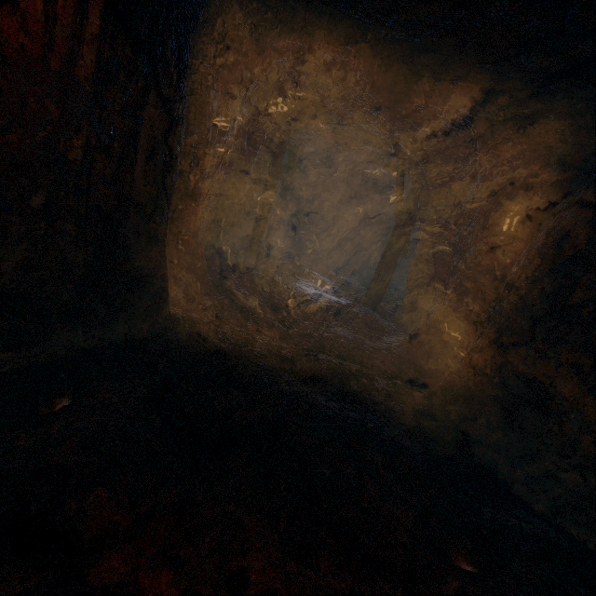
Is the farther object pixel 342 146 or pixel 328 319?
pixel 342 146

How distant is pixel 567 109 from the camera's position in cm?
401

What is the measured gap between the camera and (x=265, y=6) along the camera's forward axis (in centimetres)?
400

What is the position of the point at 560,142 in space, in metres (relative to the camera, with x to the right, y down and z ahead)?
(3.72, -2.20, 4.23)

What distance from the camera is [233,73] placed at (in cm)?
493

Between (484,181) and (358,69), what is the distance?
117 inches

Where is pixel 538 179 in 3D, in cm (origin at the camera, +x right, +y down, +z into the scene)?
(362, -179, 448)

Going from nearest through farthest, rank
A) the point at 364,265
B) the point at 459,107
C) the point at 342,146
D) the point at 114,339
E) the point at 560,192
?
the point at 114,339
the point at 560,192
the point at 459,107
the point at 342,146
the point at 364,265

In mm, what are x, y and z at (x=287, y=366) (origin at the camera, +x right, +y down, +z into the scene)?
(-153, 978, 4258)

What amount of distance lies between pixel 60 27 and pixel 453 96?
16.6 ft

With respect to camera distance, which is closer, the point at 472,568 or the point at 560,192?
the point at 472,568

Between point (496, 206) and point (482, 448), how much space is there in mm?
3820

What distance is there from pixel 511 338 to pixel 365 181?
10.7m

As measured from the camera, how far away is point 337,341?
18.9ft

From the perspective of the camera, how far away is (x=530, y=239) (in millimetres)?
4340

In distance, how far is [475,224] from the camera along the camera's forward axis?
5.49 meters

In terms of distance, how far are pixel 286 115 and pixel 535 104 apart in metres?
4.87

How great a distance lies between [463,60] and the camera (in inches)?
153

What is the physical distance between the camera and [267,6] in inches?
157

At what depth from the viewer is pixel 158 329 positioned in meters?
3.98

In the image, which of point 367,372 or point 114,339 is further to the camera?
point 367,372

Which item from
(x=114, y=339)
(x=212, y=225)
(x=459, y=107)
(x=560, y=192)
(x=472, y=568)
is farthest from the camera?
(x=212, y=225)

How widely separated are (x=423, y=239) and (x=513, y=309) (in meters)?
4.03
